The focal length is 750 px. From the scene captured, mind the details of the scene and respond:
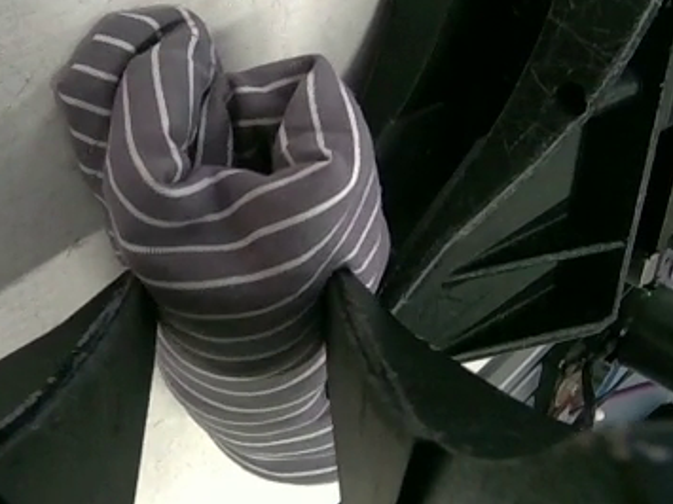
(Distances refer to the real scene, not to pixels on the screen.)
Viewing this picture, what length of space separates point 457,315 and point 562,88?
0.06m

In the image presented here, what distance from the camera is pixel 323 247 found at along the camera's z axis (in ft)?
0.45

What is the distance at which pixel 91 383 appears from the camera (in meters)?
0.09

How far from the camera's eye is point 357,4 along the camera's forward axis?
192 mm

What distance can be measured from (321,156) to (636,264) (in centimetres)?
10.8

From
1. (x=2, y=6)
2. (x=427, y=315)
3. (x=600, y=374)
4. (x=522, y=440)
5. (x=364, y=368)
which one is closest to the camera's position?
(x=522, y=440)

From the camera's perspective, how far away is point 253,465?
0.18 meters

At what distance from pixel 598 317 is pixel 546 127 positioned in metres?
0.06

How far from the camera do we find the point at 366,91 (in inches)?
7.93

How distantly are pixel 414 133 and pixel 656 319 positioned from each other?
35.6cm

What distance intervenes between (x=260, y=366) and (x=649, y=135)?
0.10m

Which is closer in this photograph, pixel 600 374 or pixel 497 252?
pixel 497 252

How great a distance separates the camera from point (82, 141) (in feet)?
0.46

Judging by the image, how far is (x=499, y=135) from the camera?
17.4 centimetres

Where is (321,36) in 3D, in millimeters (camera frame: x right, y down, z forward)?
(-4, -55, 187)

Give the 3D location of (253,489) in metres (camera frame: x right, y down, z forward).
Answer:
(-0.029, 0.082, 0.264)

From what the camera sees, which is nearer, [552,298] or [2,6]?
[2,6]

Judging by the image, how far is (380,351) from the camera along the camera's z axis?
99 millimetres

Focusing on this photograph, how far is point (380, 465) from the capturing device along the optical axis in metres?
0.08

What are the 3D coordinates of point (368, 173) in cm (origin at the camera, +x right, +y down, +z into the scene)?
(0.6, -1.5, 14.2)

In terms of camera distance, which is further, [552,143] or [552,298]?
[552,298]

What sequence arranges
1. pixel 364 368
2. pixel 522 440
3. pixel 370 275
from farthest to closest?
pixel 370 275
pixel 364 368
pixel 522 440

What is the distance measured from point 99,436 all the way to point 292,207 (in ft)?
0.18
